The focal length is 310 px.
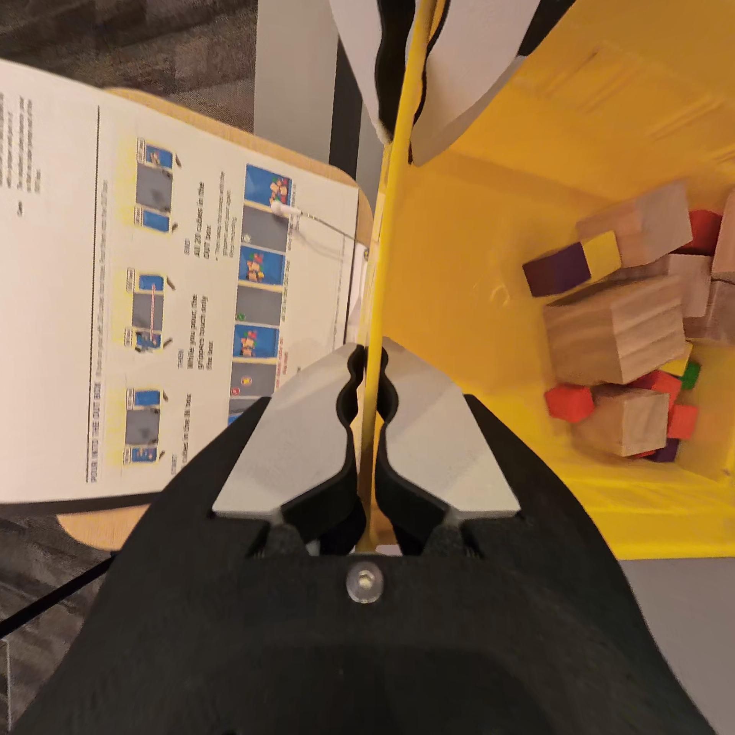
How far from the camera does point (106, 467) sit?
232mm

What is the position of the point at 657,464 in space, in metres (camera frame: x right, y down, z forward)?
(0.219, 0.073, 0.232)

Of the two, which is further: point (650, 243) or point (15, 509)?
point (15, 509)

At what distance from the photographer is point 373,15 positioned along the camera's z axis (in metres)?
0.09

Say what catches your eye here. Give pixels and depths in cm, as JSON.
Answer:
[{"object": "yellow box", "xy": [477, 246], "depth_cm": 19.9}, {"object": "wooden clipboard", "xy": [348, 178], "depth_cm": 29.3}]

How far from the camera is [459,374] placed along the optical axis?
0.21 metres

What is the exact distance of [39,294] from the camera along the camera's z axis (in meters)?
0.21

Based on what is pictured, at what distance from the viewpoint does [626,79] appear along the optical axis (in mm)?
142

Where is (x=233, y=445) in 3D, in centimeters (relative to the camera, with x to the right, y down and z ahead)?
(-3.4, 1.9, 7.8)

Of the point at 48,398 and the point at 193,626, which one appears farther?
the point at 48,398

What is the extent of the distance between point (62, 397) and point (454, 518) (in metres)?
0.28

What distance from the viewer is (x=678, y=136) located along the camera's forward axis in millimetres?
167

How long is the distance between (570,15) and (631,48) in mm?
33

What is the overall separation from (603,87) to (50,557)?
2914mm

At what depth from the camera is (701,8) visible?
11.7 centimetres

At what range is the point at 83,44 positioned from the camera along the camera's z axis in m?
1.53

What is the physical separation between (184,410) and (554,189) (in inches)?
12.39

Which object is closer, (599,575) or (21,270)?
(599,575)
